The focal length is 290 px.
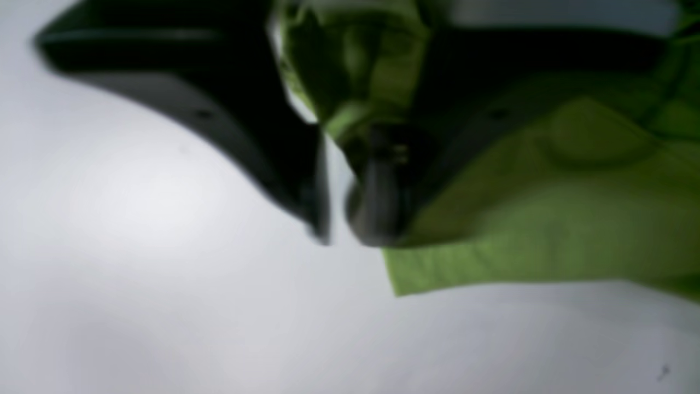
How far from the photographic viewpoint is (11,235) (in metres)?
0.17

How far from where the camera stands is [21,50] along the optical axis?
168 millimetres

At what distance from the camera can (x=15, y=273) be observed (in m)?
0.17
